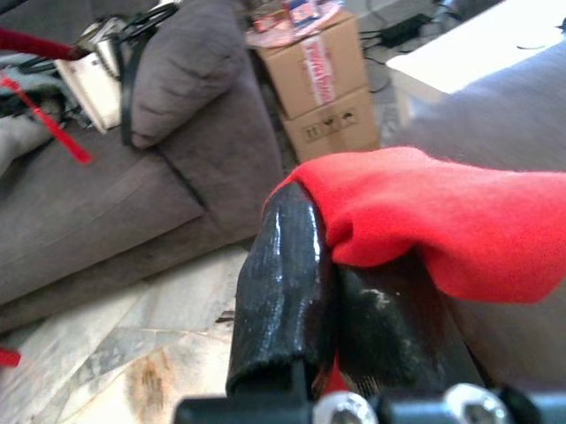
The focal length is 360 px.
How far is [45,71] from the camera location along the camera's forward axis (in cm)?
83.6

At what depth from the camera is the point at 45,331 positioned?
111.6 centimetres

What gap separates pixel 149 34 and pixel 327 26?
403 mm

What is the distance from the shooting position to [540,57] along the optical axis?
10.06 inches

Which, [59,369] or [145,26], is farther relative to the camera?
[59,369]

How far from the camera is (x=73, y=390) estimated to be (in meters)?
0.93

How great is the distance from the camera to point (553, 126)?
20.8cm

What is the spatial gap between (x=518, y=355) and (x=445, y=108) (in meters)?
0.17

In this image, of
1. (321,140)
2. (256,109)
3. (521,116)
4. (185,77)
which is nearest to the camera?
(521,116)

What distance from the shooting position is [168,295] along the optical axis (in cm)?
102.7

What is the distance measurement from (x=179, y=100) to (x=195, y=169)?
0.581 ft

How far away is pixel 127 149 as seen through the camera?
0.76m

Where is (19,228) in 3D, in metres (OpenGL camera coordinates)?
(-0.582, -0.047, -0.805)

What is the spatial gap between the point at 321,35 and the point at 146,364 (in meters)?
0.91

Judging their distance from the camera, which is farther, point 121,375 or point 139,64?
point 121,375

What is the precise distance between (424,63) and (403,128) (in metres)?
0.52

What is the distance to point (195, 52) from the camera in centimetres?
61.0

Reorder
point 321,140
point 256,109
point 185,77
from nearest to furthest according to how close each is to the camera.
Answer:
point 185,77 < point 256,109 < point 321,140

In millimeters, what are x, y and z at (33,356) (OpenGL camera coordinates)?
(-731, -442, -1067)

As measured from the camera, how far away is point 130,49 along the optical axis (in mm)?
776

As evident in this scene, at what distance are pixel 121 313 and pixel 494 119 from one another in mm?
1078

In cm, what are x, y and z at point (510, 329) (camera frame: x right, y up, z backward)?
(12.5, -6.7, -19.5)
